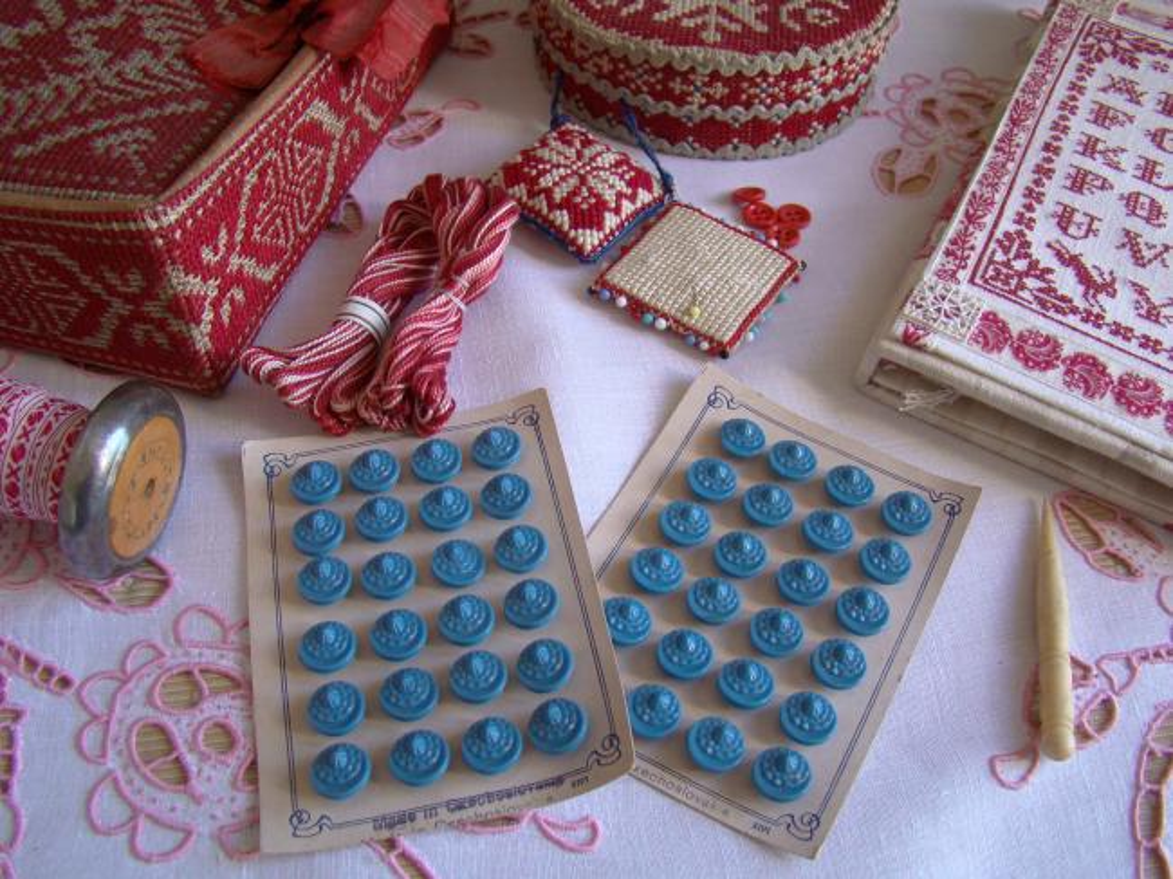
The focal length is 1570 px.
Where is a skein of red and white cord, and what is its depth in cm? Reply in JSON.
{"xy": [378, 295], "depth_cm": 41.3}
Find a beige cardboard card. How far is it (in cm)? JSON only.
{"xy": [758, 596], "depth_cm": 38.1}
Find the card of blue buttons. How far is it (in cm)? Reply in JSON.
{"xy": [764, 621], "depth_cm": 37.1}
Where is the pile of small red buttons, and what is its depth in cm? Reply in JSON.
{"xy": [771, 217], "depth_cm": 45.7}
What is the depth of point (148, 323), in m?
0.388
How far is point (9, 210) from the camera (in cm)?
36.9
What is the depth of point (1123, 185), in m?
0.444
